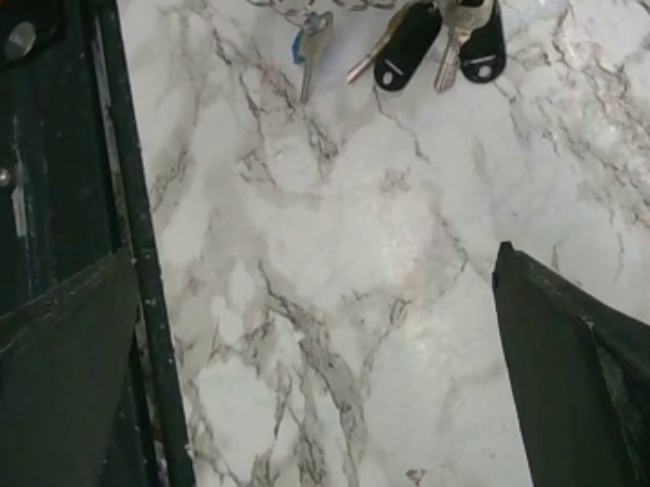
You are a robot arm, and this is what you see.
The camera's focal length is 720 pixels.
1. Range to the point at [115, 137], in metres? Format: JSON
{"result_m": 0.44}
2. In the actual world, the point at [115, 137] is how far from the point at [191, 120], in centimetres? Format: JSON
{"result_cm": 6}
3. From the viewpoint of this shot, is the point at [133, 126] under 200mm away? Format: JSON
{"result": false}
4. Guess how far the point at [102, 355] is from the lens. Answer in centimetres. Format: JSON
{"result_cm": 13}
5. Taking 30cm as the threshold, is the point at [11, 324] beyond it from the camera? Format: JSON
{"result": false}
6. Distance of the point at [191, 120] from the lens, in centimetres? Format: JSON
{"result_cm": 41}
